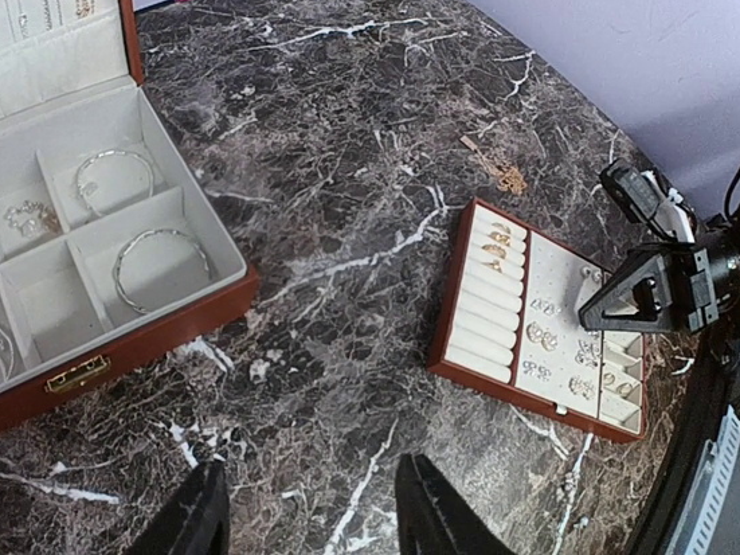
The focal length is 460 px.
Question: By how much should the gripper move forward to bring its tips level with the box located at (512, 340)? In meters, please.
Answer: Still 0.194 meters.

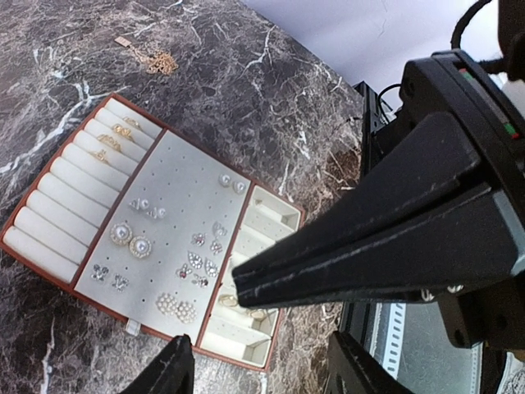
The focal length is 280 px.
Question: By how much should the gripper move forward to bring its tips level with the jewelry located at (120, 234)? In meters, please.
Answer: Still 0.083 meters.

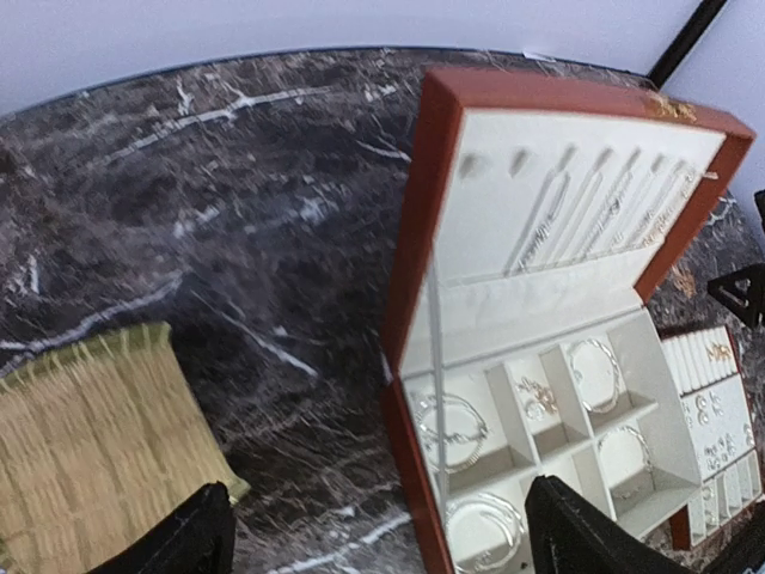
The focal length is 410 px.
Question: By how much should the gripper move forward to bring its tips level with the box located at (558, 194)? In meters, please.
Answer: Still 0.125 meters.

